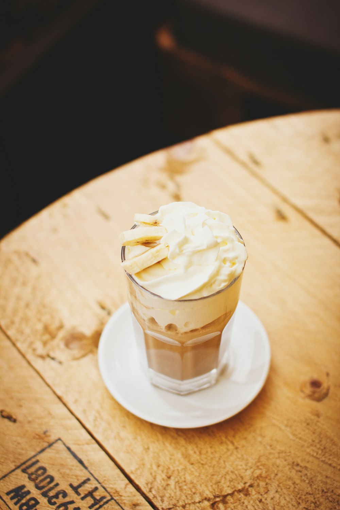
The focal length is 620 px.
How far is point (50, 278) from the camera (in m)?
0.59
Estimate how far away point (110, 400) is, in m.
0.50
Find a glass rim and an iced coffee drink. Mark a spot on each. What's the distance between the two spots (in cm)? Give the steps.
Glass rim: pixel (181, 300), depth ≈ 42.2 cm
Iced coffee drink: pixel (183, 292), depth ≈ 42.6 cm
Offset across the image ≈ 0.5 cm
Depth offset = 42.6 − 42.2 = 0.4 cm
Straight-line distance = √(offset across the image² + depth offset²) = √(0.5² + 0.4²) = 0.6 cm
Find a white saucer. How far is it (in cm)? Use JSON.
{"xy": [192, 404], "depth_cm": 48.9}
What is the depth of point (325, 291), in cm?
56.8
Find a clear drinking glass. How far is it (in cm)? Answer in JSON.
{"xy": [183, 335], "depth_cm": 46.3}
